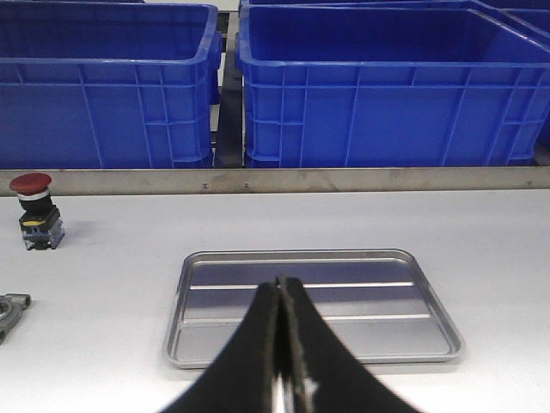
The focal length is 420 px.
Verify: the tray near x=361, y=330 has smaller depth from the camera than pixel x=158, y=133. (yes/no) yes
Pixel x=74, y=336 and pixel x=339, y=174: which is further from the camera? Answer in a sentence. Pixel x=339, y=174 is deeper.
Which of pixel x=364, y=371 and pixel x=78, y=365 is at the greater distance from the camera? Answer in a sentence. Pixel x=78, y=365 is deeper.
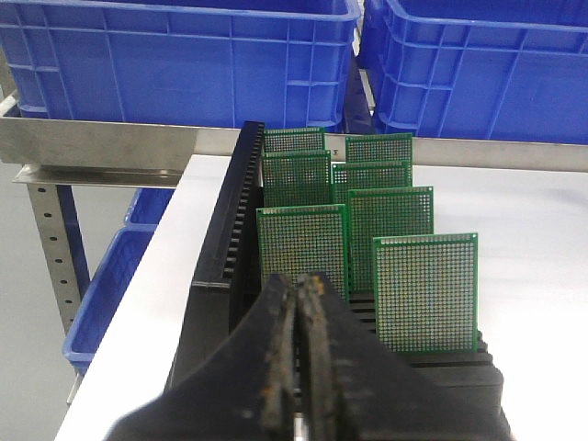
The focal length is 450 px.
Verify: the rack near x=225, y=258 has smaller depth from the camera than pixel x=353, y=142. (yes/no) yes
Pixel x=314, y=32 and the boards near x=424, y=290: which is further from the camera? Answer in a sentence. Pixel x=314, y=32 is deeper.
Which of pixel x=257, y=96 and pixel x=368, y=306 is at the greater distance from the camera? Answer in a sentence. Pixel x=257, y=96 is deeper.
